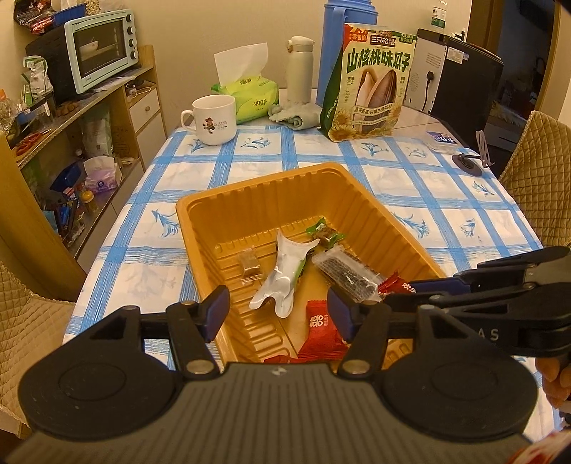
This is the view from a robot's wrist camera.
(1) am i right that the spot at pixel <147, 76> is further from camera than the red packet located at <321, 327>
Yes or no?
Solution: yes
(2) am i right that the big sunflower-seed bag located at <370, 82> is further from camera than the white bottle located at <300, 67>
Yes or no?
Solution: no
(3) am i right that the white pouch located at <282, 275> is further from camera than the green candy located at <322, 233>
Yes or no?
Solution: no
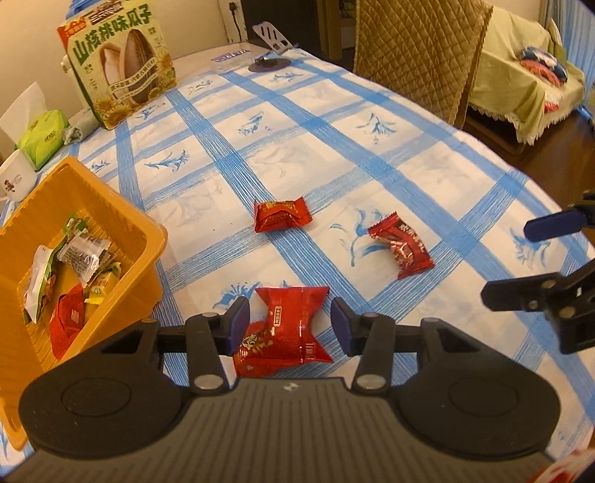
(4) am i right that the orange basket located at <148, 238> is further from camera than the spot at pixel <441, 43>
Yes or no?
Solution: no
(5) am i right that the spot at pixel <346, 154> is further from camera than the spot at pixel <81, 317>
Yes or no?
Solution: yes
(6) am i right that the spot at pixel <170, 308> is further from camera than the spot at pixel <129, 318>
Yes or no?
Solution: yes
